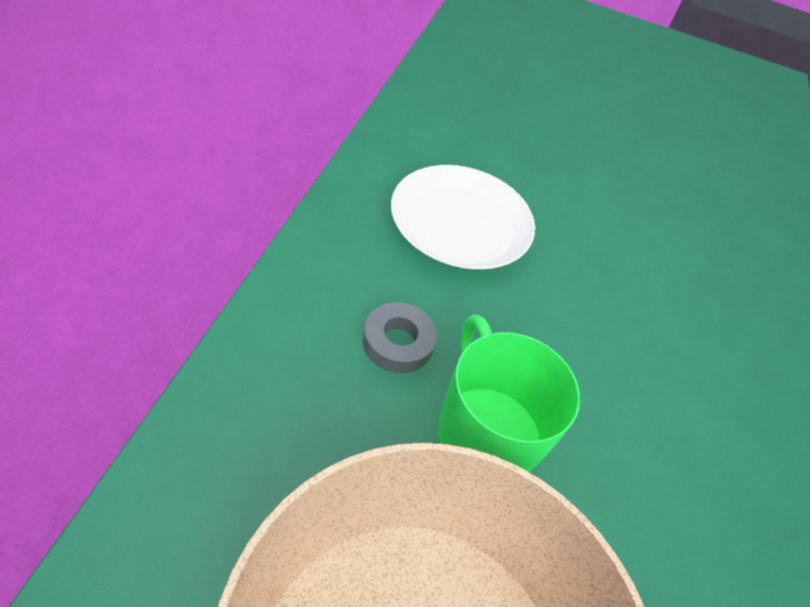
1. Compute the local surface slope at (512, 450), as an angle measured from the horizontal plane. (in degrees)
89 deg.
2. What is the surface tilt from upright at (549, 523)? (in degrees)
5 deg.
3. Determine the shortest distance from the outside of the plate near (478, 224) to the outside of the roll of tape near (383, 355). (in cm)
7 cm.
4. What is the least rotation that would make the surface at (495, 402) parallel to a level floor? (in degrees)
0 deg.
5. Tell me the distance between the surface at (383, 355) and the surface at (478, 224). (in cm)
23 cm.
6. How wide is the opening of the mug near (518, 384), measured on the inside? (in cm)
9 cm.
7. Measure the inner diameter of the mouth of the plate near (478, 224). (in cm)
16 cm.
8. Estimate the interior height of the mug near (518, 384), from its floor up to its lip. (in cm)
8 cm.
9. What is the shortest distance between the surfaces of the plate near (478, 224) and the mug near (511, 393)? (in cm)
10 cm.
